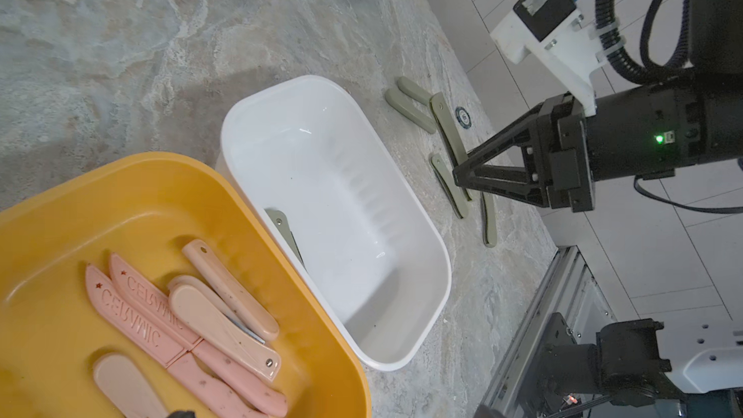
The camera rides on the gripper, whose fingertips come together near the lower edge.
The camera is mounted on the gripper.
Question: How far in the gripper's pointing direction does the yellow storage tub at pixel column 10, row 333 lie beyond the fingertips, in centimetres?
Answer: Around 8.6 centimetres forward.

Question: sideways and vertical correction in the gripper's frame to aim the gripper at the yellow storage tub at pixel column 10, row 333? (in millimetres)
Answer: It's 192 millimetres left and 53 millimetres down in the gripper's frame.

